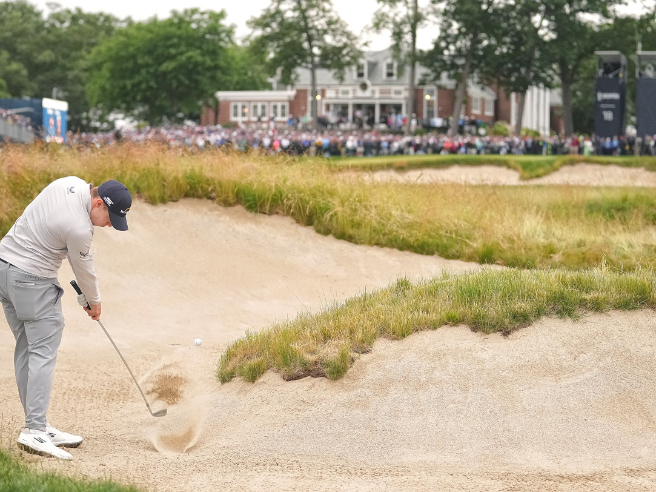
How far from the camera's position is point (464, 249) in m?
13.8

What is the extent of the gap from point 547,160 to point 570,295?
2512 centimetres

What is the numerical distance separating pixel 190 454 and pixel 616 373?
12.7 ft

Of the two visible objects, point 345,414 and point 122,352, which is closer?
point 345,414

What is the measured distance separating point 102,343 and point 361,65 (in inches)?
2223

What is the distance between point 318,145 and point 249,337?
30.4 meters

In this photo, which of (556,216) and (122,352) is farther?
(556,216)

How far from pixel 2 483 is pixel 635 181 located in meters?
24.0

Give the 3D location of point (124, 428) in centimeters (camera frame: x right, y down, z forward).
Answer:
(-189, 169, 718)

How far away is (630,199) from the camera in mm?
18068

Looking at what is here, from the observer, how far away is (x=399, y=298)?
8652mm

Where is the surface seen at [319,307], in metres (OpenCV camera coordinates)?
(-0.12, 0.91, 11.36)

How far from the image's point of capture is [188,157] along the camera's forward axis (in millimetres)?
15924

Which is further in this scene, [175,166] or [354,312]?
[175,166]

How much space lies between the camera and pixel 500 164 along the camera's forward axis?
3098 cm

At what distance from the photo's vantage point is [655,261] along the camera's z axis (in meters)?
12.7

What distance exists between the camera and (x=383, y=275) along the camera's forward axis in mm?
13166

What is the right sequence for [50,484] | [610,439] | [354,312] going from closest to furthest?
[50,484] < [610,439] < [354,312]

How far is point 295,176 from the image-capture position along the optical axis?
15449 mm

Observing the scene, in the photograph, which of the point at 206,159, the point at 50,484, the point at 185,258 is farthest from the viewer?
the point at 206,159

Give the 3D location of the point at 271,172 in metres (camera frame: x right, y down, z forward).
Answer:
(-1.15, -1.48, 15.54)

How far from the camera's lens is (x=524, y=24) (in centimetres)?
5364

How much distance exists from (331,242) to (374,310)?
6258 mm
